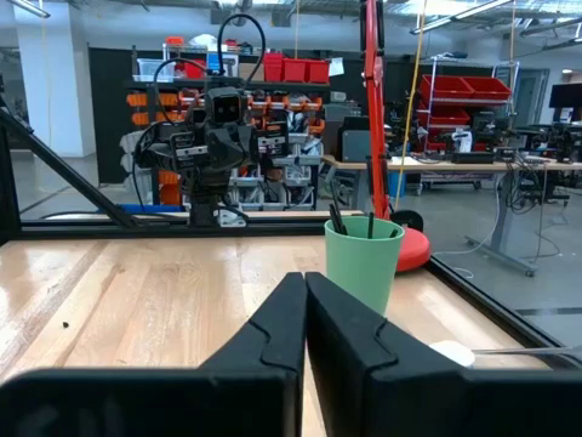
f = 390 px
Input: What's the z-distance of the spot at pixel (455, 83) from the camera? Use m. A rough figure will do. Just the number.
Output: 3.79
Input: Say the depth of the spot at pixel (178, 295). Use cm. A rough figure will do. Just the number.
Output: 52
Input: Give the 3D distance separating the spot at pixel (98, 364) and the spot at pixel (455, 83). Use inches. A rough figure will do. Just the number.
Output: 160
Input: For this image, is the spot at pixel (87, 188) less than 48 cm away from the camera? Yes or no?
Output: No
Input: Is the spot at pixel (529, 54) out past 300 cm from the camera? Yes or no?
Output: Yes
